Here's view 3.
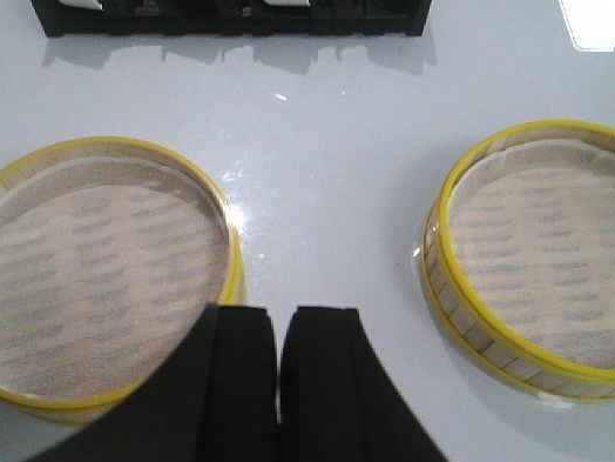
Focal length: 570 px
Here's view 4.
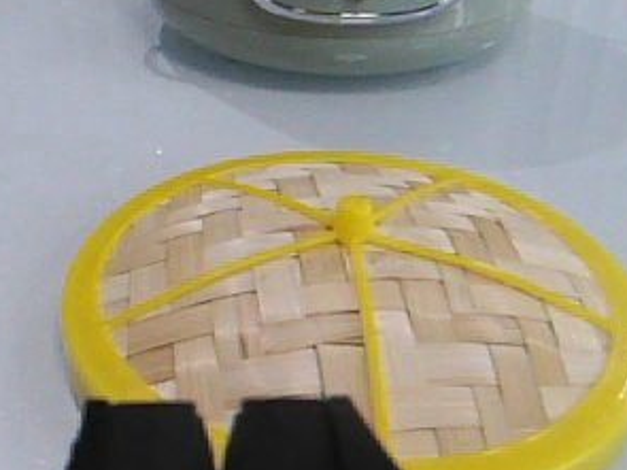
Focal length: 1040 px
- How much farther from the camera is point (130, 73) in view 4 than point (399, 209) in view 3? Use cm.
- 9.3 centimeters.
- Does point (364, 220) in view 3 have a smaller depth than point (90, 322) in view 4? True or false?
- False.
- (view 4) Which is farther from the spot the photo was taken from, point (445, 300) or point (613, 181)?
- Point (613, 181).
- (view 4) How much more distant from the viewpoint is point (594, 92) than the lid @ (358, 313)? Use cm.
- Roughly 25.7 centimeters.
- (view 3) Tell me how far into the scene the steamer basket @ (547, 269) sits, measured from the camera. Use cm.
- Roughly 46.0 centimeters.
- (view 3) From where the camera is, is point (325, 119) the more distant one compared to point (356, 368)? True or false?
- True.
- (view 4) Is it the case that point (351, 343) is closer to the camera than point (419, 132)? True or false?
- True.
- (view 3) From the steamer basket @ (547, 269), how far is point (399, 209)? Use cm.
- Roughly 12.9 centimeters.
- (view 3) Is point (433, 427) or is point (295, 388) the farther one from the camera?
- Point (433, 427).
